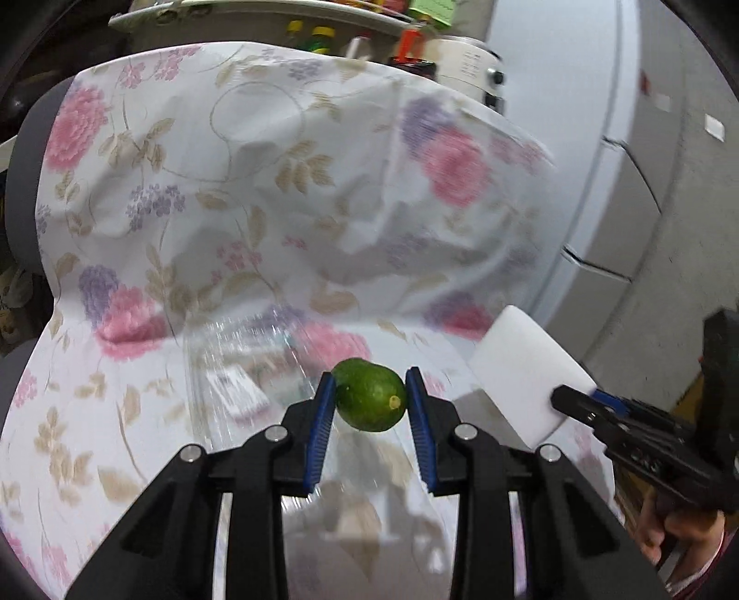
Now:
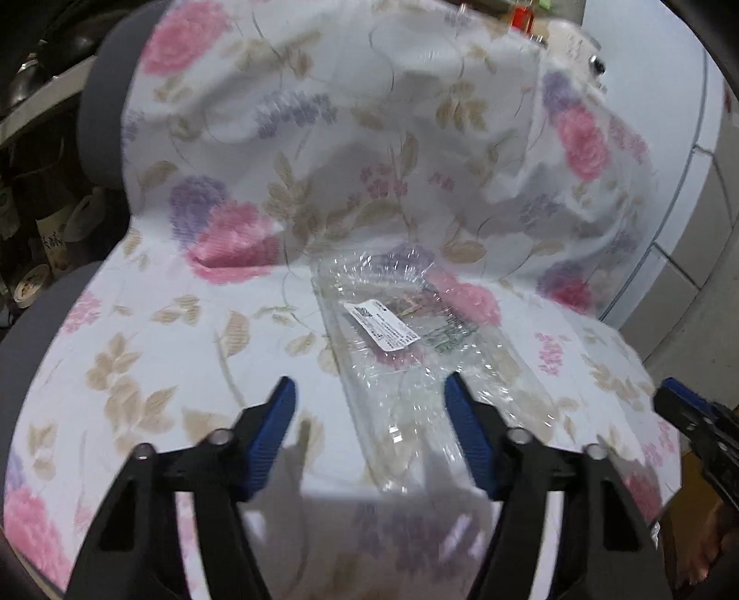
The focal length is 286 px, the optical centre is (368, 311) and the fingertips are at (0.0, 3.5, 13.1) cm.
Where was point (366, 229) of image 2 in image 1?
[234, 298]
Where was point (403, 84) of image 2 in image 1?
[240, 160]
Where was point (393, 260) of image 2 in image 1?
[259, 323]
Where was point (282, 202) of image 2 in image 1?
[157, 286]
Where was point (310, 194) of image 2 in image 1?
[177, 277]
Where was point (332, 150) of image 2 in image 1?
[187, 237]
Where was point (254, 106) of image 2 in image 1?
[125, 201]
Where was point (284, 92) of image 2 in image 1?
[145, 186]
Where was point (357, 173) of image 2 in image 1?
[213, 252]
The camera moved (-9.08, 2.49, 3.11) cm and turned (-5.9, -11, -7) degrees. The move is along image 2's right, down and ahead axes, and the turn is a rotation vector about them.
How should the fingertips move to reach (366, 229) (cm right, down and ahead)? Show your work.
In image 1: (234, 298)
Lens distortion: too large to triangulate
Depth by eye ≈ 30.0 cm
Right of the camera ≈ -0.3 cm
Down from the camera ≈ -8.9 cm
From the fingertips = (right, down, depth) − fingertips = (-0.3, -8.9, 30.0) − (0.0, 3.5, 13.1) = (-0.3, -12.4, 16.9) cm
Is that point where the fingertips would close? no
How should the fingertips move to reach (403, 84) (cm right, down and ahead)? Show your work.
In image 1: (240, 160)
Lens distortion: too large to triangulate
Depth by eye ≈ 19.7 cm
Right of the camera ≈ 3.1 cm
Down from the camera ≈ -20.7 cm
From the fingertips = (right, down, depth) − fingertips = (3.1, -20.7, 19.7) − (0.0, 3.5, 13.1) = (3.1, -24.2, 6.6) cm
Is that point where the fingertips would close? no
